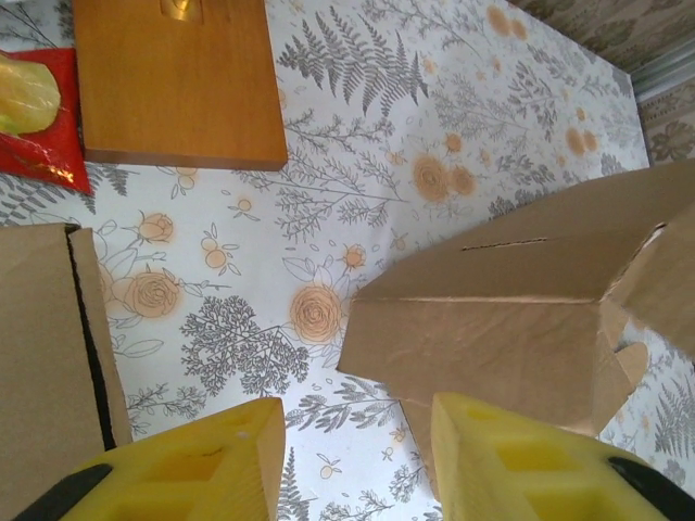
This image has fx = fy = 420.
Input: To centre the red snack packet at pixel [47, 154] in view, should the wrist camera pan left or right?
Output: Left.
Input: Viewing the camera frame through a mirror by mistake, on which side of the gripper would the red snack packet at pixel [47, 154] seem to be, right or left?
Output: Right.
